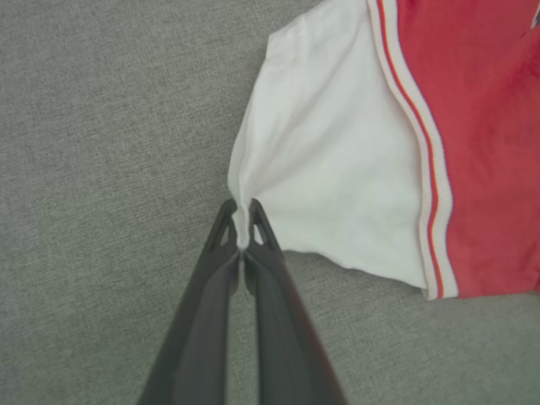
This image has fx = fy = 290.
Prompt: Which of the spot at pixel (x=135, y=384) and the spot at pixel (x=531, y=348) is the camera farther from? Answer in a sentence.
Response: Of the spot at pixel (x=135, y=384) and the spot at pixel (x=531, y=348), the more remote from the camera is the spot at pixel (x=531, y=348).

Prompt: I need to know which of the spot at pixel (x=160, y=185) and the spot at pixel (x=452, y=129) is farther from the camera. Answer in a sentence.
Response: Depth comparison of the spot at pixel (x=160, y=185) and the spot at pixel (x=452, y=129): the farther is the spot at pixel (x=452, y=129).

Prompt: Compare the spot at pixel (x=76, y=9) with the spot at pixel (x=527, y=362): which one is closer to the camera? Answer in a sentence.
Response: Comparing how far the spot at pixel (x=76, y=9) and the spot at pixel (x=527, y=362) are from the camera, the nearer is the spot at pixel (x=76, y=9).

Prompt: From the camera, how far is the spot at pixel (x=419, y=376)? Measure in m. Answer in a sentence.
Response: Seen from the camera, the spot at pixel (x=419, y=376) lies at a depth of 0.147 metres.

Prompt: Kindly provide the distance between the spot at pixel (x=527, y=362) and the spot at pixel (x=531, y=348). Measure in m. Answer in a sentence.
Response: As the crow flies, the spot at pixel (x=527, y=362) to the spot at pixel (x=531, y=348) is 0.007 metres.

